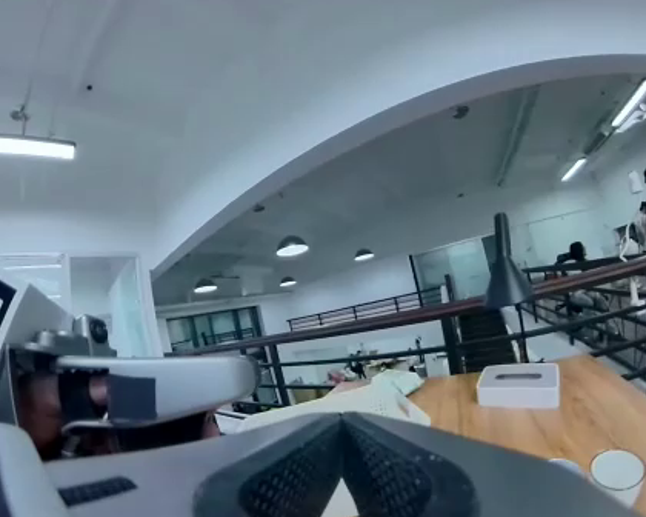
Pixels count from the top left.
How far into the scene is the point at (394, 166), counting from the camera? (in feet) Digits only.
13
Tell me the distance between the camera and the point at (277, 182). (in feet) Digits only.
6
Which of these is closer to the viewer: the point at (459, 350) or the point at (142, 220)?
point at (459, 350)
